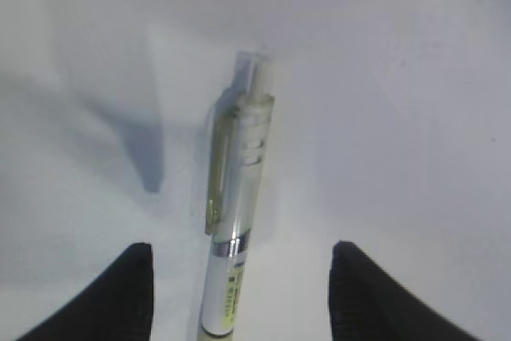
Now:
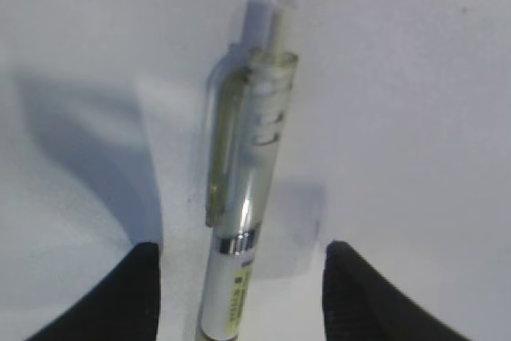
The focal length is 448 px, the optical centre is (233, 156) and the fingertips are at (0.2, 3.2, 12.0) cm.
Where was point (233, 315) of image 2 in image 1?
[228, 311]
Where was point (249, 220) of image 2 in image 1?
[239, 228]
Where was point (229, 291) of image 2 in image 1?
[224, 289]
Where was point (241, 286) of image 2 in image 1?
[235, 285]
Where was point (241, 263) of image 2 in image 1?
[234, 265]
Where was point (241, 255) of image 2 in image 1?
[234, 257]
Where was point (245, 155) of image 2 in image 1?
[235, 174]
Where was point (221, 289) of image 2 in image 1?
[217, 287]
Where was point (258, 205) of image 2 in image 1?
[247, 215]
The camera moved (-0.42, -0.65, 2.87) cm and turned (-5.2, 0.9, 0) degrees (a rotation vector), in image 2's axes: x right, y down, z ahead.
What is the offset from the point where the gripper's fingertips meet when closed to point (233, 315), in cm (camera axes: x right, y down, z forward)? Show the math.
In image 1: (228, 311)
Lens distortion: small
Corrected for the turn = (228, 311) rotated by (5.2, -0.9, 0) degrees = (221, 267)
Disparity in y = 267 - 315 = -48 px
Pixels from centre = 267 - 156 = 111 px
Depth = (focal length * move down - pixels from centre * move ahead) / disparity = (448 * (-0.65) - 111 * 2.87) / (-48) = (-291.2 - 318.57) / (-48) = -609.77 / (-48) = 12.7 cm
Right of the camera = (x - centre x) * depth / focal length = (233 - 233) * 12.7 / 448 = 0.0 cm
Down from the camera = (y - centre y) * depth / focal length = (315 - 156) * 12.7 / 448 = 4.5 cm
From the fingertips = (right, down, depth) - fingertips = (0.0, 4.5, 12.7) - (0.2, 3.2, 12.0) = (-0.2, 1.3, 0.7) cm
Is that point where the fingertips would close? maybe
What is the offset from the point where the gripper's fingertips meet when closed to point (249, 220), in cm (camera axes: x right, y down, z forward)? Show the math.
In image 1: (239, 228)
Lens distortion: small
Corrected for the turn = (239, 228) rotated by (5.2, -0.9, 0) degrees = (232, 187)
Disparity in y = 187 - 220 = -33 px
Pixels from centre = 187 - 156 = 31 px
Depth = (focal length * move down - pixels from centre * move ahead) / disparity = (448 * (-0.65) - 31 * 2.87) / (-33) = (-291.2 - 88.97) / (-33) = -380.17 / (-33) = 11.5 cm
Right of the camera = (x - centre x) * depth / focal length = (249 - 233) * 11.5 / 448 = 0.4 cm
Down from the camera = (y - centre y) * depth / focal length = (220 - 156) * 11.5 / 448 = 1.6 cm
From the fingertips = (right, down, depth) - fingertips = (0.4, 1.6, 11.5) - (0.2, 3.2, 12.0) = (0.2, -1.6, -0.5) cm
Is that point where the fingertips would close? maybe
